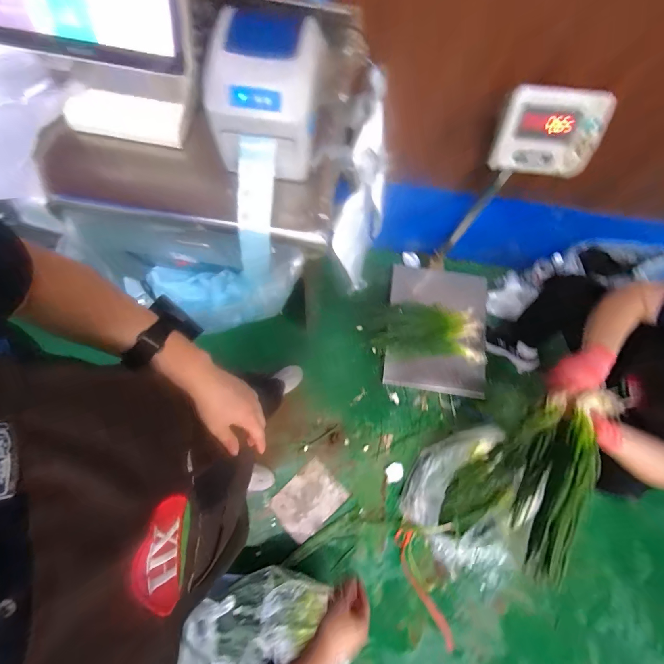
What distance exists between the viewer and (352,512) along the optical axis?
1.185 metres

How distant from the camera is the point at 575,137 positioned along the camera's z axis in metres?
0.716

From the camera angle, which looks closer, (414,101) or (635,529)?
(414,101)

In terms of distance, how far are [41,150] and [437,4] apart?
0.820m

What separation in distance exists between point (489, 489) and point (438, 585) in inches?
14.61

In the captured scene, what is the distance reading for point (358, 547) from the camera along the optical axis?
1.145 meters

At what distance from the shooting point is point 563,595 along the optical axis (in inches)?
45.72

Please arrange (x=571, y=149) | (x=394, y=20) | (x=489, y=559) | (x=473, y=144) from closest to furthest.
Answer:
(x=394, y=20) → (x=571, y=149) → (x=473, y=144) → (x=489, y=559)

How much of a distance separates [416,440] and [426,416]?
0.099 m

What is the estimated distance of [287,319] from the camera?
1.233 m

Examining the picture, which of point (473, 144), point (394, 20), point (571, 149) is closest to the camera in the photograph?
point (394, 20)

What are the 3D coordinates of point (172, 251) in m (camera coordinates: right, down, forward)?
(-0.383, -0.194, 0.773)

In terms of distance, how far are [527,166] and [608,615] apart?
1.586m

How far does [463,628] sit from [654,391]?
3.201 ft

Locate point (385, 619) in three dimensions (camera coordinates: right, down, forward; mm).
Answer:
(182, 986, 1103)

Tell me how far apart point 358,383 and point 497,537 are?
2.254 ft

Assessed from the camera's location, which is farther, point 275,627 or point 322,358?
point 322,358

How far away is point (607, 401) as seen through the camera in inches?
28.45

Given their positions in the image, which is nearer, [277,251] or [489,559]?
[277,251]

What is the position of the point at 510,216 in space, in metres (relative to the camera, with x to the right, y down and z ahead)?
(0.679, -0.440, 1.220)

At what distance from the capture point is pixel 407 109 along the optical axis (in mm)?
778

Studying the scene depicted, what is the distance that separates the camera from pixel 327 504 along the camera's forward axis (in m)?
1.184

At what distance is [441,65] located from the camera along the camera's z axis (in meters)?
0.684
